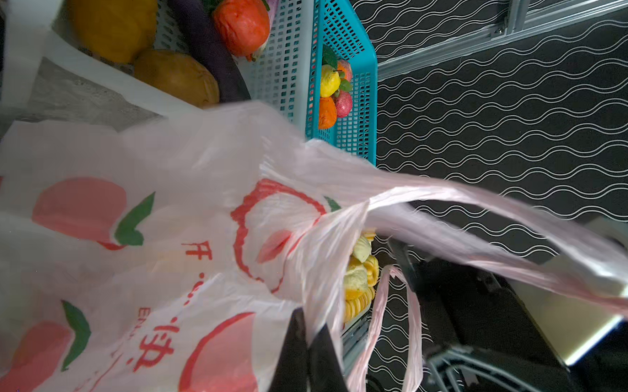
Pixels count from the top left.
<question>How far from the camera would you say the spot at (289, 33) is?
A. 68.9 cm
B. 34.5 cm</question>
<answer>B.</answer>
<question>What's the distance to the spot at (282, 99) from the camera position?
A. 49.1 cm
B. 33.5 cm
C. 105.1 cm
D. 71.8 cm</question>
<answer>B.</answer>
<question>How far is the spot at (295, 322) from where the picture was taken?
A. 17.1 cm
B. 8.9 cm</question>
<answer>B.</answer>
<question>Tell me the distance between the camera and the spot at (471, 123).
A. 62.9 cm
B. 37.7 cm
C. 22.6 cm</question>
<answer>A.</answer>
<question>Depth reading at the spot at (458, 38)?
A. 62.7 cm
B. 169.1 cm
C. 38.2 cm
D. 103.0 cm</question>
<answer>A.</answer>
<question>Estimate the extra distance from the camera to the spot at (404, 118) compared with the spot at (187, 77).
A. 97.5 cm
B. 50.6 cm
C. 26.2 cm</question>
<answer>B.</answer>
<question>Length of the straight line joining the spot at (295, 322) and the spot at (187, 77)?
A. 11.1 cm
B. 23.3 cm</question>
<answer>B.</answer>
